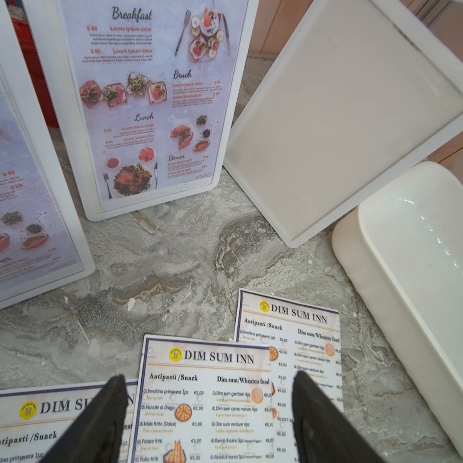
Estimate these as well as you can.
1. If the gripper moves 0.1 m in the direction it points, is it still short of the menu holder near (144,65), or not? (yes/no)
yes
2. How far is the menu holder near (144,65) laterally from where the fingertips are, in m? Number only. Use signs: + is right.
-0.049
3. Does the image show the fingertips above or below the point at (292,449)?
above
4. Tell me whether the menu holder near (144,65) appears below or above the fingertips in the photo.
above
